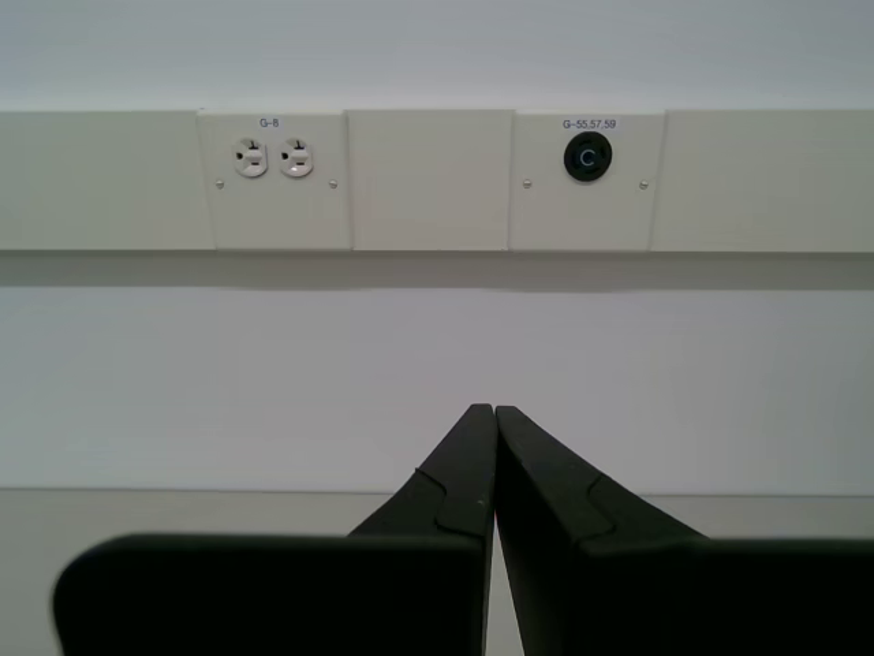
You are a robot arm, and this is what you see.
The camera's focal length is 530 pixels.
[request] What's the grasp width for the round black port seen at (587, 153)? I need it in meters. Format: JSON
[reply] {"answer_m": 0.040}
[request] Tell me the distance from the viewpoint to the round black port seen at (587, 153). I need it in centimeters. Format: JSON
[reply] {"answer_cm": 44.2}
